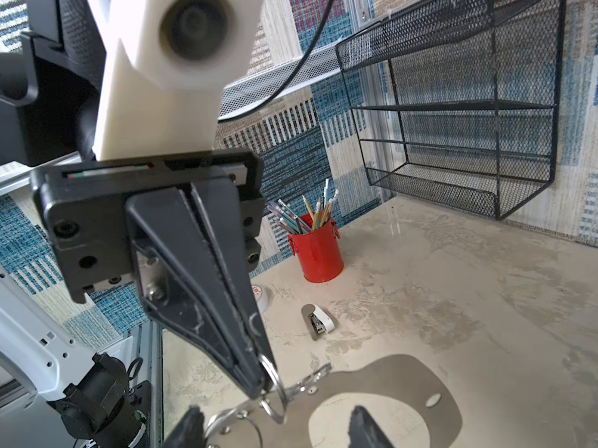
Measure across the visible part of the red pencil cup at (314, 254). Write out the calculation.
Real size ≈ 8.5 cm
Edges: (299, 261), (338, 246)
Apparent size = √((338 − 299)² + (261 − 246)²) = 42 px
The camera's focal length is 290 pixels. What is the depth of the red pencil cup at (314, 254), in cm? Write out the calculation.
Distance from the camera = focal length × real size / apparent size = 290 × 8.5 / 42 = 58.7 cm
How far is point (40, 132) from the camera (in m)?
0.18
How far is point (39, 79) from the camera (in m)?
0.16
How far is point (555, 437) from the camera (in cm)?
28.8
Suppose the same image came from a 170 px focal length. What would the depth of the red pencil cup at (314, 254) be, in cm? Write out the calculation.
Distance from the camera = focal length × real size / apparent size = 170 × 8.5 / 42 = 34.4 cm
